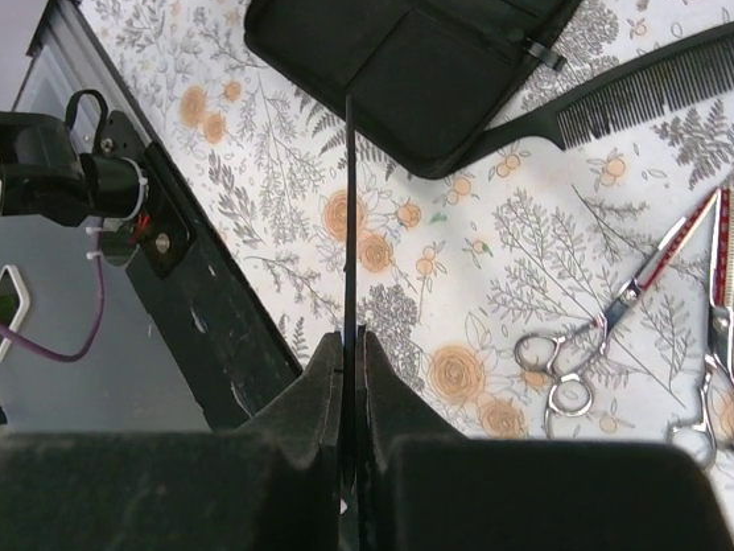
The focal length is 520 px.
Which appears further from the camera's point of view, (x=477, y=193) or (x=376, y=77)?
(x=376, y=77)

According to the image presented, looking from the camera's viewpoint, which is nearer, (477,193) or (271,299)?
(477,193)

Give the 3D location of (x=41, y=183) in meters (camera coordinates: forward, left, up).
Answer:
(0.427, 0.274, 0.078)

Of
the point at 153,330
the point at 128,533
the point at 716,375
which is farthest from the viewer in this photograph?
the point at 153,330

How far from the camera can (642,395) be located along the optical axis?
0.966 feet

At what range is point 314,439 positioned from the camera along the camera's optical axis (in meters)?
0.073

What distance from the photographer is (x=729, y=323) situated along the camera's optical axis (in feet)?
0.887

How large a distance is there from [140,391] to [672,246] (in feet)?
1.691

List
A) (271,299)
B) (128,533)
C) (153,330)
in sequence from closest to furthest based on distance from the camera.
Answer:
(128,533) → (271,299) → (153,330)

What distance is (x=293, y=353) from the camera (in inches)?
17.08

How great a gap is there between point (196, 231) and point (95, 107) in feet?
0.770

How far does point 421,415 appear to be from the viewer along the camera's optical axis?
0.086 m

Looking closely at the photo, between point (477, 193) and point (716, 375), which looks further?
point (477, 193)

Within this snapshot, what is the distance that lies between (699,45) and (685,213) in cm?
8.9

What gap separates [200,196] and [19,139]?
15.4 centimetres

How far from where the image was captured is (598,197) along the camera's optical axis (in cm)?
30.6

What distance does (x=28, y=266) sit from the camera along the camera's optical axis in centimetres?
69.8

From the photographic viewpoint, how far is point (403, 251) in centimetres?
37.7

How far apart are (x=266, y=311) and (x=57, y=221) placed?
0.698ft

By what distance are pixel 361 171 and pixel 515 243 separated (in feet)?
0.432

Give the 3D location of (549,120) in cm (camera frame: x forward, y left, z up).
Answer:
(31.9, -11.2, 9.5)

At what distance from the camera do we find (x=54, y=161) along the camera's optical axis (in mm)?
435

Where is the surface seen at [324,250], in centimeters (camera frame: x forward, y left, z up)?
(41.6, 3.4, 2.0)
